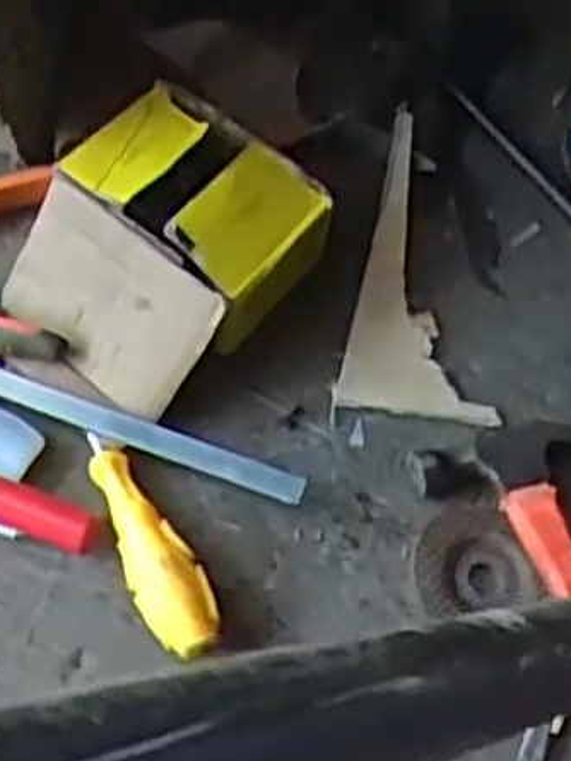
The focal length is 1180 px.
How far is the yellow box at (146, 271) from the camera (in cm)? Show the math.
Endpoints: (263, 141), (70, 365)
Physical size ≈ 14.6 cm
Apparent size = √((263 - 70)² + (365 - 141)²) = 296 px
Distance = focal length · physical size / apparent size = 1180 · 14.6 / 296 = 58.2 cm
